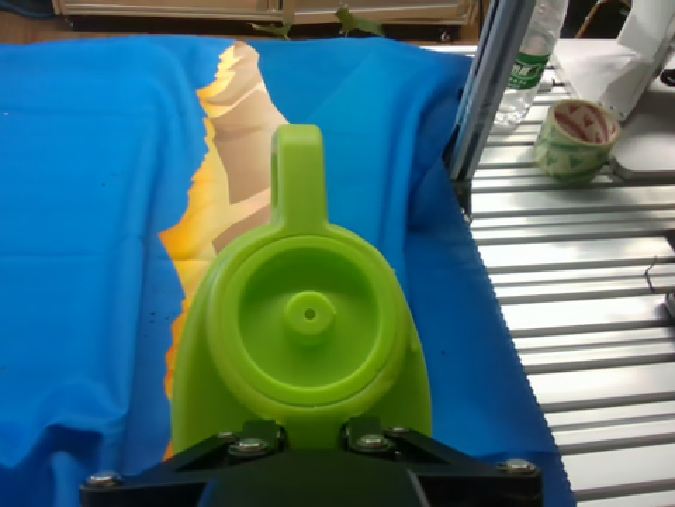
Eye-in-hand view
farther item, the surface at 153,86 vs the surface at 113,185	The surface at 153,86.
distance camera to the surface at 613,185	31.1 in.
depth to the surface at 35,107	30.4 in.
